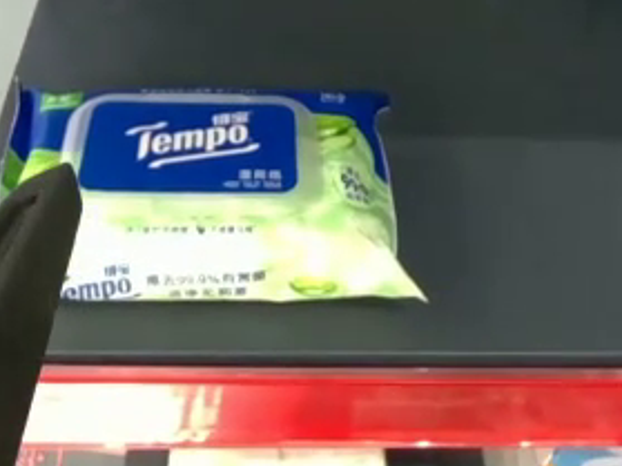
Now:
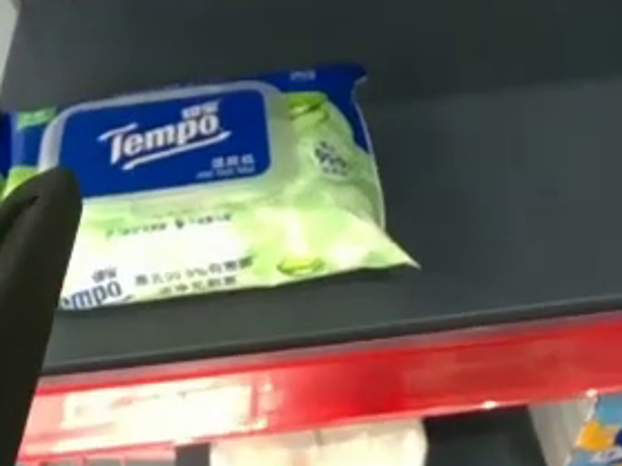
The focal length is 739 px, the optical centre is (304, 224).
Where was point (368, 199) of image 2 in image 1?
[387, 230]
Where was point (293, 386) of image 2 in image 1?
[286, 402]
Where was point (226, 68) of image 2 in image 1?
[253, 77]
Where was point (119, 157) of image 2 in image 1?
[146, 154]
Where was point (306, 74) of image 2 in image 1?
[336, 97]
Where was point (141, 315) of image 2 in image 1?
[149, 314]
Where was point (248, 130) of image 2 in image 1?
[277, 145]
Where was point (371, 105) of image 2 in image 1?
[390, 136]
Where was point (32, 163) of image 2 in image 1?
[55, 148]
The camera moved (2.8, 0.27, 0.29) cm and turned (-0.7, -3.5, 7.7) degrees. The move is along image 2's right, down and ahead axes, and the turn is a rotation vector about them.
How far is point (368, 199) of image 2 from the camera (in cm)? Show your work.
Same point in image 1: (387, 230)
Lens distortion: small
With the camera's turn undone = (387, 230) rotated by (0.7, 3.5, -7.7) degrees = (432, 207)
Disparity in x = 432 − 368 = 64 px
Pixels from centre = 432 − 304 = 128 px
Depth = (focal length × move right − pixels from centre × move ahead) ÷ disparity = (739 × 2.8 − 128 × 0.29) ÷ 64 = (2069.2 − 37.12) ÷ 64 = 2032.08 ÷ 64 = 31.8 cm
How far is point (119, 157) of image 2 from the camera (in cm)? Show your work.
Same point in image 1: (146, 154)
Lens distortion: small
With the camera's turn undone = (146, 154) rotated by (0.7, 3.5, -7.7) degrees = (184, 164)
Disparity in x = 184 − 119 = 65 px
Pixels from centre = 184 − 304 = -120 px
Depth = (focal length × move right − pixels from centre × move ahead) ÷ disparity = (739 × 2.8 − (-120) × 0.29) ÷ 65 = (2069.2 − (-34.8)) ÷ 65 = 2104 ÷ 65 = 32.4 cm
